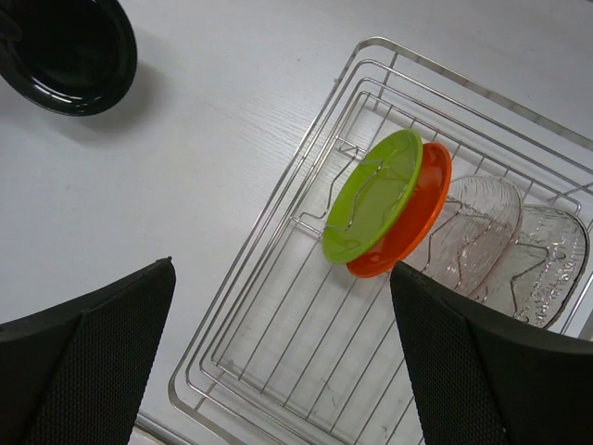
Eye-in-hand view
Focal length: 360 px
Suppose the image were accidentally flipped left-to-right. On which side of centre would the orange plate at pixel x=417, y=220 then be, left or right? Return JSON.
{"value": "left"}
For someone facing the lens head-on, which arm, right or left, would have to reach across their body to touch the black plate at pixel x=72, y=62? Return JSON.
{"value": "left"}
